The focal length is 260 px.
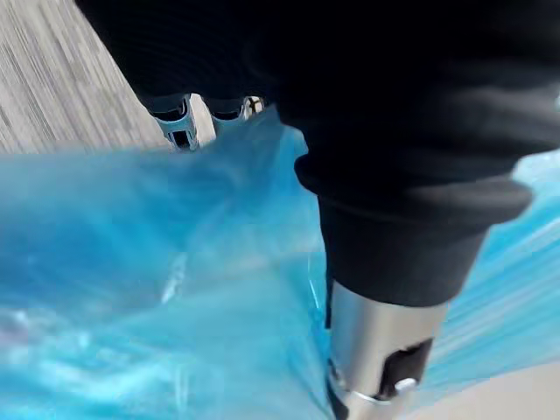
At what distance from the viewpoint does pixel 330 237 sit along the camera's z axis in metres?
0.071

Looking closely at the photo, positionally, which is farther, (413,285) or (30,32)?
(30,32)

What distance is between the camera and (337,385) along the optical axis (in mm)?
92

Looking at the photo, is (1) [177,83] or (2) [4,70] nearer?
(1) [177,83]

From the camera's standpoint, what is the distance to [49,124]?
0.797m

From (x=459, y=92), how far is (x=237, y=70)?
0.160ft

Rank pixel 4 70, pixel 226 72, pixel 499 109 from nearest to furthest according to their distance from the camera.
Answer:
pixel 499 109 < pixel 226 72 < pixel 4 70

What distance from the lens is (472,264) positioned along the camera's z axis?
6.7 centimetres

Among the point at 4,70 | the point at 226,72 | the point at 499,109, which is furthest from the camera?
the point at 4,70

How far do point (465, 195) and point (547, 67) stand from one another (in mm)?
24

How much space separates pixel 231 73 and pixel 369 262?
2.32 inches

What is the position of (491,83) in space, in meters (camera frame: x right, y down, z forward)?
(0.036, -0.024, 0.046)

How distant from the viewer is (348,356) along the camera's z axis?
8.3cm

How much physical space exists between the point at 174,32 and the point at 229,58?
13 millimetres

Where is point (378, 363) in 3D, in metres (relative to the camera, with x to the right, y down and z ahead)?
(0.027, 0.043, 0.078)

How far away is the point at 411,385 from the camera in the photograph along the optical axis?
83 mm

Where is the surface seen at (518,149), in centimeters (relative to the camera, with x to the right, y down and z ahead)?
(4.5, -1.4, 5.1)

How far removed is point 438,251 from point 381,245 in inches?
0.49

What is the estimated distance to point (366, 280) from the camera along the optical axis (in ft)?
0.224

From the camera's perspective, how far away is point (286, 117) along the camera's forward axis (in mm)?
64

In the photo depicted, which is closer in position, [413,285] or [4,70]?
[413,285]

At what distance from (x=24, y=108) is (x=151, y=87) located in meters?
0.992

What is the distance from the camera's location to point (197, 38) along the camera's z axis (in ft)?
0.200
